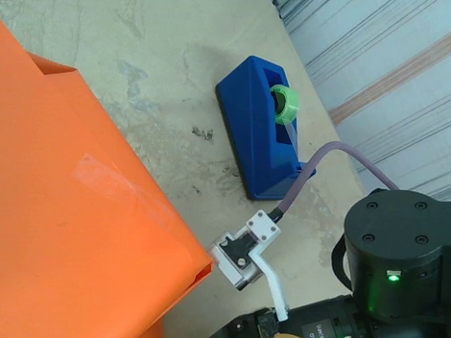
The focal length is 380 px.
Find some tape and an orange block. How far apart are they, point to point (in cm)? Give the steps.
Tape: pixel (287, 98), depth ≈ 41.7 cm
Orange block: pixel (83, 253), depth ≈ 19.8 cm
Gap across the image ≈ 19.2 cm
Depth gap = 41.7 − 19.8 = 21.9 cm
Total distance = √(gap across the image² + depth gap²) = √(19.2² + 21.9²) = 29.1 cm
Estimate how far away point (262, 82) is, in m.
0.409
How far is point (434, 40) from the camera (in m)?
0.621
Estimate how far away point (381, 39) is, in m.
0.666
